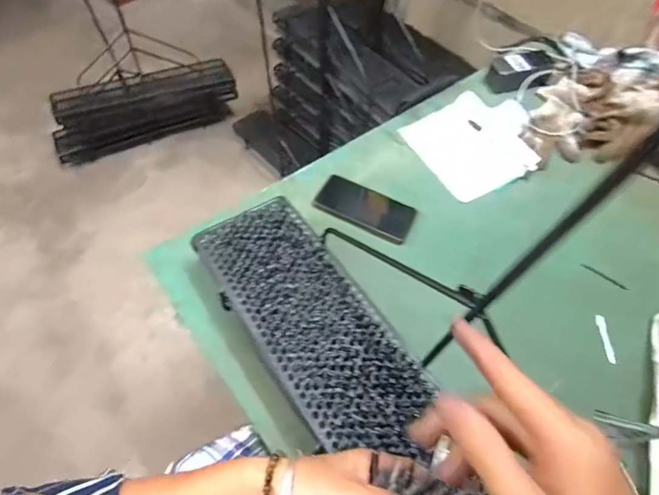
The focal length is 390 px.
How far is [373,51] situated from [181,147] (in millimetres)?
772

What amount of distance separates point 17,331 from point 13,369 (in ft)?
0.386

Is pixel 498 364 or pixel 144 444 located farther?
pixel 144 444

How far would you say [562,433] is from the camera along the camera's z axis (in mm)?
184

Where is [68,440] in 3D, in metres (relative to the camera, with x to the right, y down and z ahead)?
(-0.673, 0.497, 1.018)

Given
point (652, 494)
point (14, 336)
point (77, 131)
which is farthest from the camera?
point (77, 131)

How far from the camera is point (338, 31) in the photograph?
3.712ft

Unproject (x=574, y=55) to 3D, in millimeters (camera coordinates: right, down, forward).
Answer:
(556, -434, 892)

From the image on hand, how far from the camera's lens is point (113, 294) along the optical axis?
1.205m

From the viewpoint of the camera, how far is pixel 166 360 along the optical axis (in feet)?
3.673

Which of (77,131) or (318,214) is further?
(77,131)

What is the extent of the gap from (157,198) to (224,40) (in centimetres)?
151.7

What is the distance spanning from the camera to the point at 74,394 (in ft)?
3.538

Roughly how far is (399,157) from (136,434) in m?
0.966

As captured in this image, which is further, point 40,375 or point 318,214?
point 40,375

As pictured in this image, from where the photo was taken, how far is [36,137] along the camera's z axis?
4.972 feet

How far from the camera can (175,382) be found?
3.594 feet

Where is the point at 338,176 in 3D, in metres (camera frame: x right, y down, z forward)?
(0.015, -0.125, 0.689)

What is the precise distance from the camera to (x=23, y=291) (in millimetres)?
1220

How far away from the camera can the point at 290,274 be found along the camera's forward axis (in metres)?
0.500

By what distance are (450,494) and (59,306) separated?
1.301m

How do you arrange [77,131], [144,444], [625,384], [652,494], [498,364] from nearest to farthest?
[498,364]
[652,494]
[625,384]
[144,444]
[77,131]

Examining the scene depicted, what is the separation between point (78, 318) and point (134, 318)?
178mm
